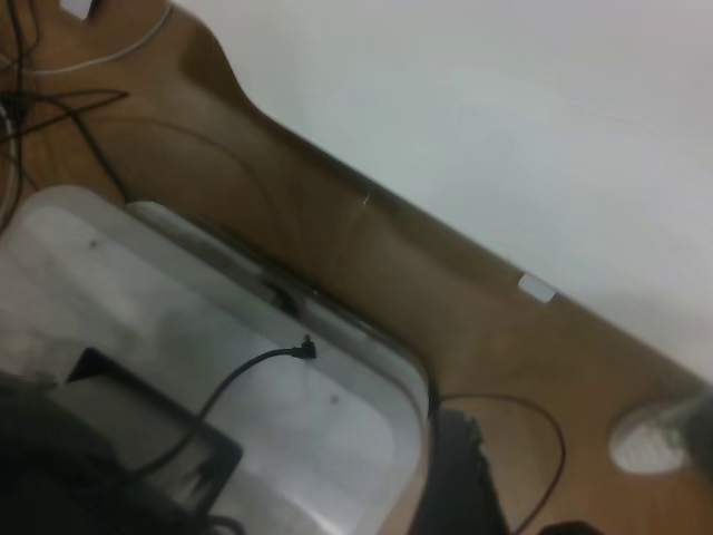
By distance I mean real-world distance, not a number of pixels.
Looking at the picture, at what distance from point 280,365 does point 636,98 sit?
26.5 cm

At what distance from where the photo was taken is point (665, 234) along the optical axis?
345 millimetres

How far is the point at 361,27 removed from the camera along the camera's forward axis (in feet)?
1.18

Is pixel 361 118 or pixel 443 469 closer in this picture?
pixel 443 469

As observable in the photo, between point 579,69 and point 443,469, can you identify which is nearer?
point 443,469

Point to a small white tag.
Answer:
(536, 287)

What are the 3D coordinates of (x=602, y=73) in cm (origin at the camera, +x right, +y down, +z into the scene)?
(12.8, -10.2, 34.9)

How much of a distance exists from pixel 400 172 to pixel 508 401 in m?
0.18

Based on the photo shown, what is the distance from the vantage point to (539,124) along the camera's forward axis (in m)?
0.35

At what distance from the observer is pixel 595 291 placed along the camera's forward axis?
0.35 m

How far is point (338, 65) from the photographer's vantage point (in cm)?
36.3

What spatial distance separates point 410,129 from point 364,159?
0.03 meters

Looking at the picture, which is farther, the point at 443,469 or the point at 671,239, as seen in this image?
the point at 671,239

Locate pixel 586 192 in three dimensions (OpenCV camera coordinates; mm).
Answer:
(121, -42, 350)

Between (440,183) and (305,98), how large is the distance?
8.6 cm

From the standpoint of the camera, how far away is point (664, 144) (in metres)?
0.34

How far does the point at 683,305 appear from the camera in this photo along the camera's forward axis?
1.132 ft

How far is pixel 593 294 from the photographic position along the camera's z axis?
0.35m
